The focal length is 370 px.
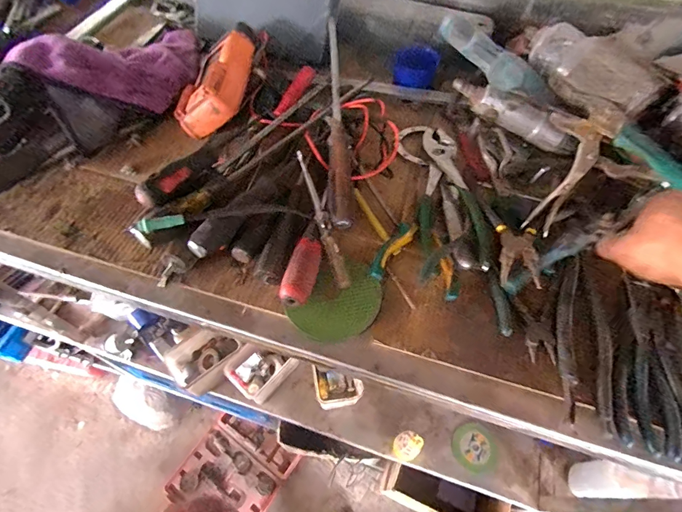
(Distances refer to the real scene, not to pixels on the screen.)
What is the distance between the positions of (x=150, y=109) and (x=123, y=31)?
0.280m

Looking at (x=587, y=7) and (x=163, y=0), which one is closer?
(x=587, y=7)

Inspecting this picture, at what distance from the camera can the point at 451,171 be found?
46.5 cm

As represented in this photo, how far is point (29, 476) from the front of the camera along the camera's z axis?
1270 millimetres

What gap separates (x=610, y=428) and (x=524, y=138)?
343 mm

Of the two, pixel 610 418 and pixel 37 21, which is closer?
pixel 610 418

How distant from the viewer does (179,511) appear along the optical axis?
1.145 ft

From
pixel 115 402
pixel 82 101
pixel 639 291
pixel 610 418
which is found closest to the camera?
pixel 610 418

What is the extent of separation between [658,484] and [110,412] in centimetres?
152.5

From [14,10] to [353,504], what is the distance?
147.6 cm

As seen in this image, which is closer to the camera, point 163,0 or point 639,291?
point 639,291

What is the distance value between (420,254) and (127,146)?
1.382 ft

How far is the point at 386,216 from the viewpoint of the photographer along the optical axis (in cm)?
45.0

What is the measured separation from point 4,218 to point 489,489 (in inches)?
37.89

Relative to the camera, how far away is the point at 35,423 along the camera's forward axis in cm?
131.4

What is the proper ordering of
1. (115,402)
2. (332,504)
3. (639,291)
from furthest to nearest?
(115,402), (332,504), (639,291)

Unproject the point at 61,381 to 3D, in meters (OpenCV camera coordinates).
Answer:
(-1.013, 0.454, 1.336)

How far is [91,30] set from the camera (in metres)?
0.605

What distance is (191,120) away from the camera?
1.623ft

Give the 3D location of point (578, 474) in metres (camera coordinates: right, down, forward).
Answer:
(0.478, 0.438, 0.741)

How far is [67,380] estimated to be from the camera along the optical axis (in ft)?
4.372

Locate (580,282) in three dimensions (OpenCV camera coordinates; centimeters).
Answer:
(24.7, 2.7, 37.9)

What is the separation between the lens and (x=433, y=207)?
1.432ft
